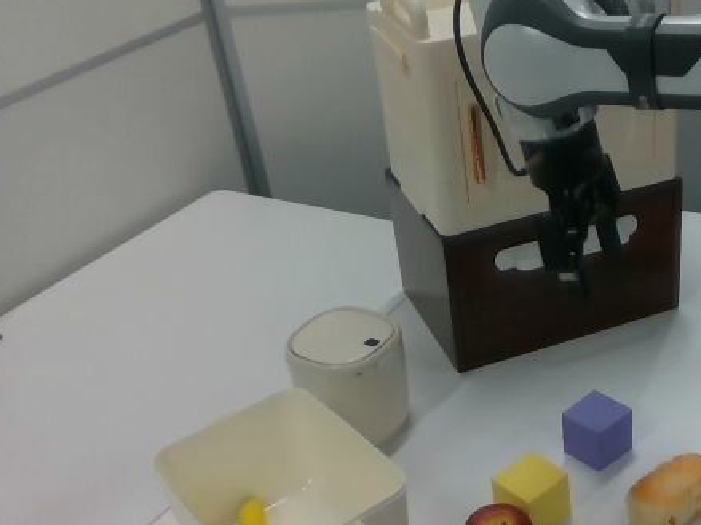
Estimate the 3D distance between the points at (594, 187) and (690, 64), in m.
0.288
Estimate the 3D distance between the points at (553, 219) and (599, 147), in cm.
8.7
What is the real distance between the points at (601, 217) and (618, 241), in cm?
3.2
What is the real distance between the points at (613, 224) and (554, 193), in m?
0.114
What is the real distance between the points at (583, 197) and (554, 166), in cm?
4.9
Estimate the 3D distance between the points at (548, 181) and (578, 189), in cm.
4.0
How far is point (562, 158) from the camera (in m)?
0.906
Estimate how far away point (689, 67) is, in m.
0.679
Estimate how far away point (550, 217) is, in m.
0.907
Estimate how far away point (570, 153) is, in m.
0.905
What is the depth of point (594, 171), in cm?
92.2
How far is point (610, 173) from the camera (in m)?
1.006
